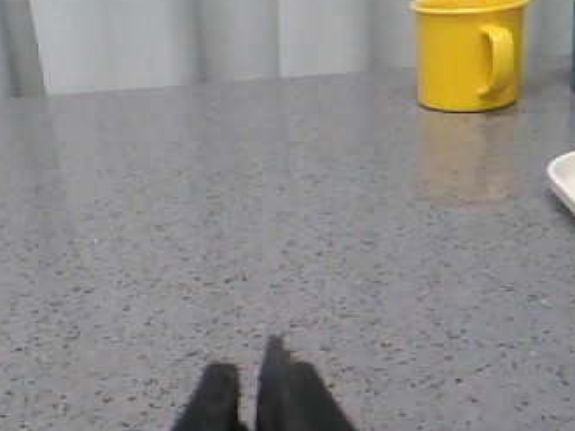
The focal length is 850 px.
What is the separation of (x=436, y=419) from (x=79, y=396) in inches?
4.62

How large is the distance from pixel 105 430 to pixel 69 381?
3.5cm

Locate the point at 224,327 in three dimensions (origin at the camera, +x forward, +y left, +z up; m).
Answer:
(0.322, 0.024, -0.042)

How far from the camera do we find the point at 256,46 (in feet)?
2.359

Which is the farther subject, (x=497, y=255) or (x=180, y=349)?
(x=497, y=255)

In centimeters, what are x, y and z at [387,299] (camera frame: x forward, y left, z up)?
(33.4, -3.9, -3.3)

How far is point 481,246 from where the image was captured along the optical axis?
37.3 centimetres

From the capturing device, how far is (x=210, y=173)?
0.496 meters

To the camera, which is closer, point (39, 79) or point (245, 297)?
point (245, 297)

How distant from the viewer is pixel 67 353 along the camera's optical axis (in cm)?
31.3

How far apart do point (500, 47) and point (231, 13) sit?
0.256m

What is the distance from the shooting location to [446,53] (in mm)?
563

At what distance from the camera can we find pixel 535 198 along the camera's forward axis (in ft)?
1.387

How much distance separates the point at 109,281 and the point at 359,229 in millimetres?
118

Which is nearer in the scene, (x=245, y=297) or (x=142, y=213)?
(x=245, y=297)

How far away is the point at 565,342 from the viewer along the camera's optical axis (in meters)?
0.296

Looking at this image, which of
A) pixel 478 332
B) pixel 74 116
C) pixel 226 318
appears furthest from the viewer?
pixel 74 116

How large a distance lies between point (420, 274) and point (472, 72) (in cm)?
24.7

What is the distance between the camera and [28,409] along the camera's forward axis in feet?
0.923

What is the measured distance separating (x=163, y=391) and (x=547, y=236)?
0.615 ft

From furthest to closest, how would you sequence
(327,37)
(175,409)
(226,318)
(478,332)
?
(327,37), (226,318), (478,332), (175,409)

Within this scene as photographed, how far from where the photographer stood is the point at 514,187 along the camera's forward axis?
1.435ft

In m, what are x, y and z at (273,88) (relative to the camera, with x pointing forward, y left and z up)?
(0.684, 0.011, 0.102)
